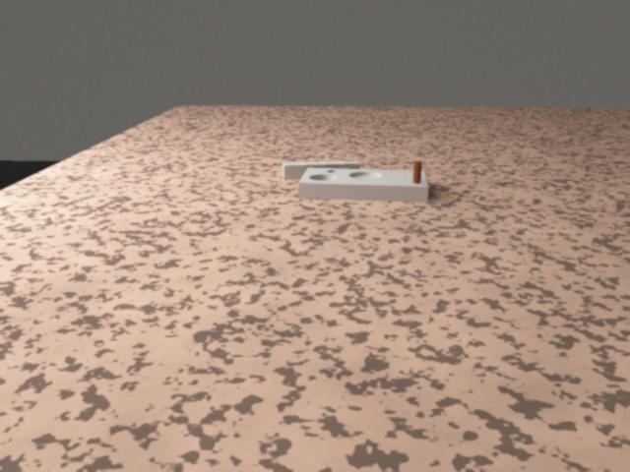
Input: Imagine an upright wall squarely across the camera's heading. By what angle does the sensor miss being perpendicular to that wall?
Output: 72 degrees
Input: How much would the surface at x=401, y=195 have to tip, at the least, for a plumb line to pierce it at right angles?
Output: 90 degrees
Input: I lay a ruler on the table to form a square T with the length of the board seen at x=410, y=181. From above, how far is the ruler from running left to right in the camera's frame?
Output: 83 degrees
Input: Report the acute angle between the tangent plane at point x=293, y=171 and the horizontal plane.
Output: 90 degrees
